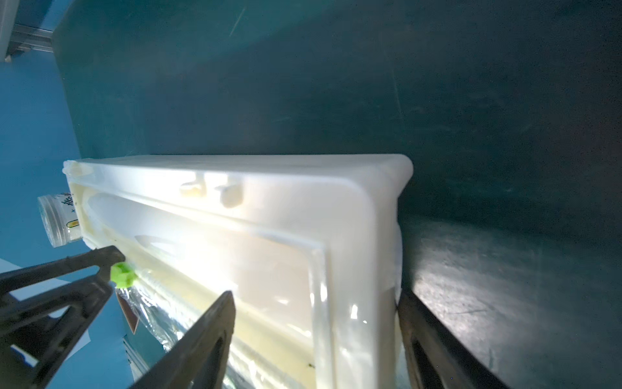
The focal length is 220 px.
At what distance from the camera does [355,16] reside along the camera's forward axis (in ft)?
0.38

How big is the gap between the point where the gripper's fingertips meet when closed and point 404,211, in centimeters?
7.0

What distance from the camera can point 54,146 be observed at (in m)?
0.48

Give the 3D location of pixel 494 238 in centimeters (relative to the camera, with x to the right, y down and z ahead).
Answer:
(8.6, 2.2, 10.1)

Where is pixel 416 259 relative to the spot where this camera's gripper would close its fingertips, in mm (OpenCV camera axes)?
(60, -13, 28)

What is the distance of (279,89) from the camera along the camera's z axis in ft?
0.50

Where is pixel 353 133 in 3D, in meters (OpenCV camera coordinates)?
(0.026, -0.031, 0.128)

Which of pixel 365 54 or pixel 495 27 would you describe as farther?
pixel 365 54

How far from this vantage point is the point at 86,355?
1.860ft

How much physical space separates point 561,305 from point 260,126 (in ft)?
0.62

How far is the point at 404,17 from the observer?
10.4 centimetres

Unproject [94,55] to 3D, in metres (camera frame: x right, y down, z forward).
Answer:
(-0.328, -0.188, 0.331)

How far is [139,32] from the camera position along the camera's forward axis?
0.798 ft

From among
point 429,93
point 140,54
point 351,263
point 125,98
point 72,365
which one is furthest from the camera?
point 72,365

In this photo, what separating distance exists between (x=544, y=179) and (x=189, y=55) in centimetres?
26.0

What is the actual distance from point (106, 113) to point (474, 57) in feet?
1.56

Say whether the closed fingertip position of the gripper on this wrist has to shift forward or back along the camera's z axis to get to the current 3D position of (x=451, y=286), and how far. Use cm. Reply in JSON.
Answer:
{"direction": "forward", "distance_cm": 2.1}

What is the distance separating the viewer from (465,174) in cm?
10.2

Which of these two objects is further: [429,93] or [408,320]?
[429,93]

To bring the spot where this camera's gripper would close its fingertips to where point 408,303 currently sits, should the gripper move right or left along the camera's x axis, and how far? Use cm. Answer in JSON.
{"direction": "right", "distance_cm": 3.7}

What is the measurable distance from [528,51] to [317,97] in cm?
9.6

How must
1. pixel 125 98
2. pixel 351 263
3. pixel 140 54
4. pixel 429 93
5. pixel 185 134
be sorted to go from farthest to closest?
pixel 125 98, pixel 140 54, pixel 185 134, pixel 429 93, pixel 351 263

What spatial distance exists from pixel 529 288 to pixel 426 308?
6.0 centimetres

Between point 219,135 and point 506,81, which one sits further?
point 219,135

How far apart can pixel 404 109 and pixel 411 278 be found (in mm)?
88

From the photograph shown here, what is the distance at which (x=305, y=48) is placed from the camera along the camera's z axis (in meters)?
0.14

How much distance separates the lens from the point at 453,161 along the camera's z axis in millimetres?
104
